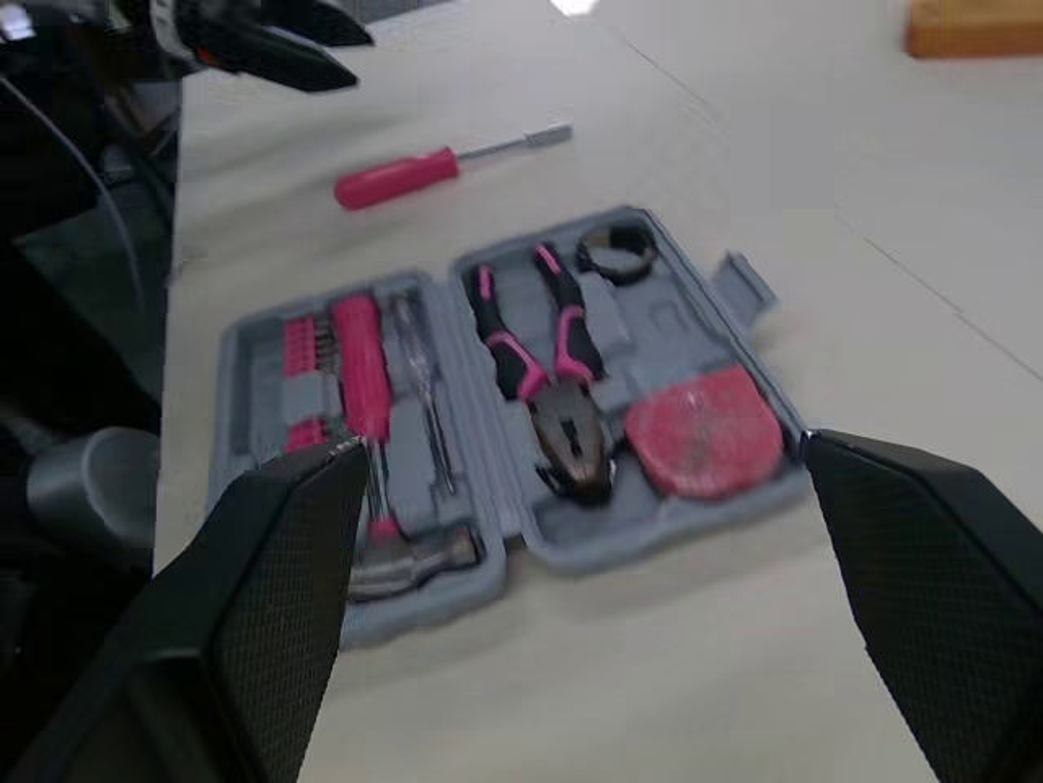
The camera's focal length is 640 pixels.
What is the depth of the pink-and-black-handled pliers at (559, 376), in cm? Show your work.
Real size ~ 4.7 cm
Edges: (503, 394), (601, 364)
Apparent size = sqrt((601 - 503)**2 + (394 - 364)**2) = 102 px
Depth = focal length * real size / apparent size = 640 * 4.7 / 102 = 29.5 cm
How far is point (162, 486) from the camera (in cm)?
30.8
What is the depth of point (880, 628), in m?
0.081
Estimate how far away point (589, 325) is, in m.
0.313
